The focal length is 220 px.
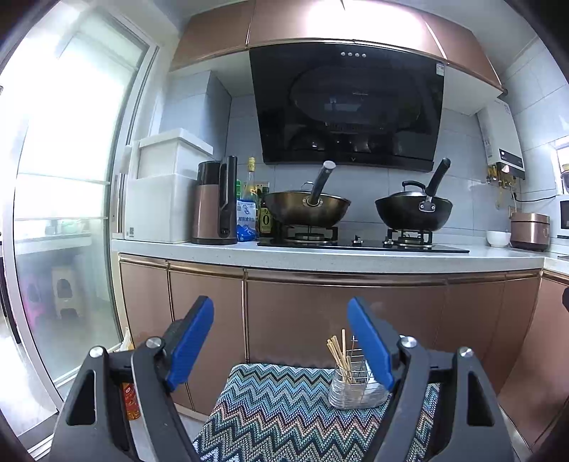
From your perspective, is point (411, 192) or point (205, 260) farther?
point (411, 192)

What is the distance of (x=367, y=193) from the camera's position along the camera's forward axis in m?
1.028

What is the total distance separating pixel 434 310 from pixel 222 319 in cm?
61.0

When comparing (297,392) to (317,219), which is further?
(317,219)

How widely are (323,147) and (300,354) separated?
881 mm

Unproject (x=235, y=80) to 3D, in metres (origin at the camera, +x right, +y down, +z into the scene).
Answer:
(-0.246, -0.849, 0.926)

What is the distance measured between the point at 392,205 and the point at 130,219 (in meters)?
0.909

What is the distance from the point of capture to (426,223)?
63.2 cm

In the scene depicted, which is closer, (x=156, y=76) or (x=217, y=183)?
(x=217, y=183)

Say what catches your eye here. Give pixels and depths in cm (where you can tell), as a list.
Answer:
- glass door (64, 178)
- kettle (213, 206): 61.6 cm
- wire utensil holder (356, 386)
- zigzag-patterned cloth (277, 409): 38.0 cm

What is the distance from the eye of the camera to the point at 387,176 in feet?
3.289

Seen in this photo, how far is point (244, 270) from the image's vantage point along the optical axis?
561 millimetres

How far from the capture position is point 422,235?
67.6 centimetres

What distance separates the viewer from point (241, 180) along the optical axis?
3.741 ft

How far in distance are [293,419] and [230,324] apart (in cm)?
32.1

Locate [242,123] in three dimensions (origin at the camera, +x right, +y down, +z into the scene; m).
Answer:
(-0.226, -0.663, 1.116)

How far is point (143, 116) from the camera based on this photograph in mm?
804

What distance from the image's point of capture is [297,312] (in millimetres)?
543
